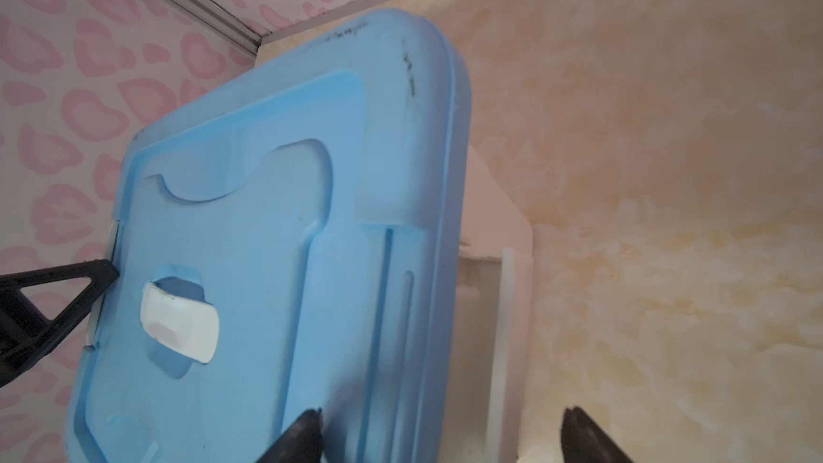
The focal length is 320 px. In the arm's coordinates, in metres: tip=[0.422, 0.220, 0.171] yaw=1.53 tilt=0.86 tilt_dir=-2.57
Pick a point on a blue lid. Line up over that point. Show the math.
Blue lid: at (291, 194)
Going straight down, the gripper lands at: (437, 427)
Gap right in the picture ~ -0.055 m
Gap up in the picture ~ 0.074 m
Picture right, in the arm's axes = (cos(yaw), sin(yaw)) = (cos(1.53), sin(1.53)) = (0.041, 0.999)
Picture up, in the arm's axes = (-sin(yaw), cos(yaw)) = (-0.999, 0.041)
Move = gap right * picture right + gap up * picture up = -0.055 * (0.041, 0.999) + 0.074 * (-0.999, 0.041) = (-0.076, -0.052) m
New position = tip + move = (0.422, 0.220) + (-0.076, -0.052) = (0.346, 0.168) m
Length of the move = sqrt((-0.076)**2 + (-0.052)**2) = 0.092 m
Already lined up (within 0.02 m)? 0.092 >= 0.02, so no
